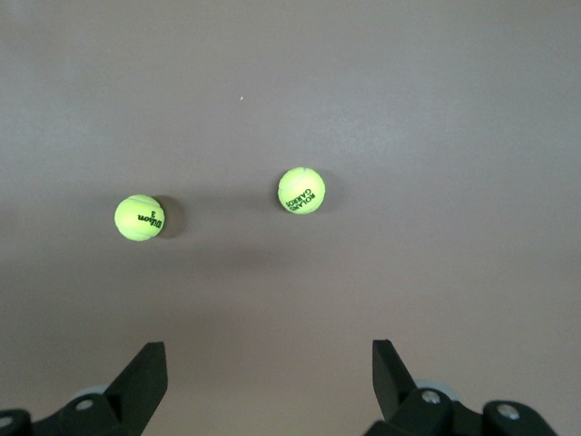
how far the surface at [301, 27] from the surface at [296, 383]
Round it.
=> Around 57 cm, point to point.
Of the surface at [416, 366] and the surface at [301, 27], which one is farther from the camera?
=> the surface at [416, 366]
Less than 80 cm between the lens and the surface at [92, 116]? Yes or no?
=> Yes.
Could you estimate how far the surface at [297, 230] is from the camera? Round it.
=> 56 cm or so.
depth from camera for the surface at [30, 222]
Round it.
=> Its depth is about 56 cm.
